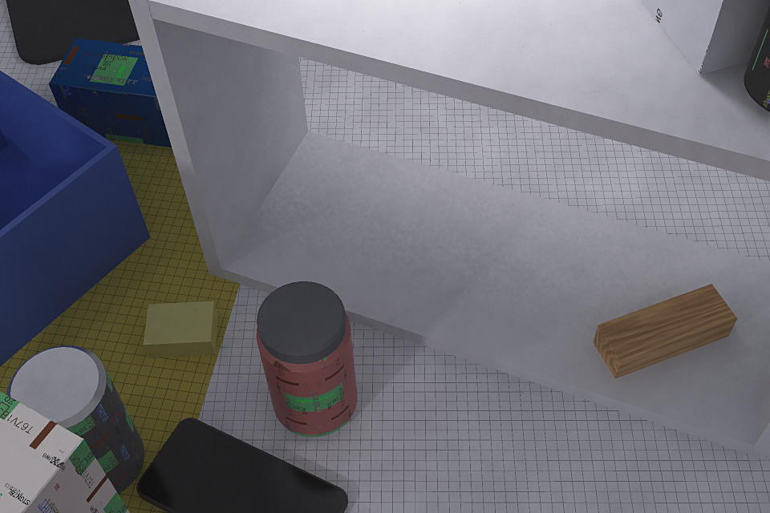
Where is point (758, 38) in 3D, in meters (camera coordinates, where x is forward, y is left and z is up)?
(0.508, -0.200, 0.117)

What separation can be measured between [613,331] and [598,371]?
0.115 ft

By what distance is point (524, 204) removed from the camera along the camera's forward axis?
2.803 ft

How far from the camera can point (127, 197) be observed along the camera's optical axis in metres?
0.807

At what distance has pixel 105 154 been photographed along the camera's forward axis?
76.0cm

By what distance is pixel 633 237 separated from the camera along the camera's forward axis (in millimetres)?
829

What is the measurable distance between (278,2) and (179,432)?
1.121 feet

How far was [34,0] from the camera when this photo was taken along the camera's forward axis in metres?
1.055

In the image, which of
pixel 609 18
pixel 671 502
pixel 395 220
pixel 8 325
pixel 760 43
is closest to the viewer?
pixel 760 43

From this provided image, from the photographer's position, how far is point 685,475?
0.712 meters

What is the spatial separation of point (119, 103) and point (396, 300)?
32.9 centimetres

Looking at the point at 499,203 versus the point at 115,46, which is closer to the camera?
the point at 499,203

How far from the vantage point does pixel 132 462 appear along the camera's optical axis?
0.702m

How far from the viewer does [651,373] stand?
0.748 metres

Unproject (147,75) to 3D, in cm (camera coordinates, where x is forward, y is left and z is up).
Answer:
(89.0, 22.2, 17.0)

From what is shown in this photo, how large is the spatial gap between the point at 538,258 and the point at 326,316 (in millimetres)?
240

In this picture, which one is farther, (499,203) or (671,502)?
(499,203)
